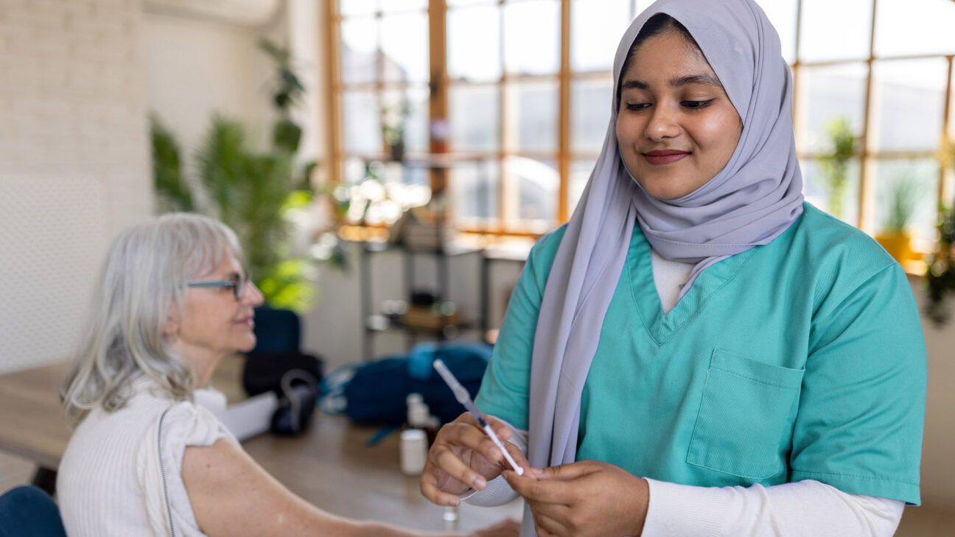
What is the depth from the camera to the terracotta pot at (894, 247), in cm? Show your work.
Edges: (885, 232), (912, 258)
Real size across the view: about 18.2 cm
Apparent size = sqrt((912 - 885)^2 + (258 - 232)^2) = 37 px
Focal length: about 780 px
Distance = focal length * real size / apparent size = 780 * 18.2 / 37 = 383.7 cm
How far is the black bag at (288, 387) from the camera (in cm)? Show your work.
Edges: (282, 352), (282, 436)
Real size across the view: about 28.0 cm
Apparent size = 436 - 352 = 84 px
Distance = focal length * real size / apparent size = 780 * 28.0 / 84 = 260.0 cm
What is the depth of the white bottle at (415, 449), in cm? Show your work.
Edges: (413, 428), (413, 475)
Real size across the view: about 12.7 cm
Apparent size = 475 - 428 = 47 px
Distance = focal length * real size / apparent size = 780 * 12.7 / 47 = 210.8 cm
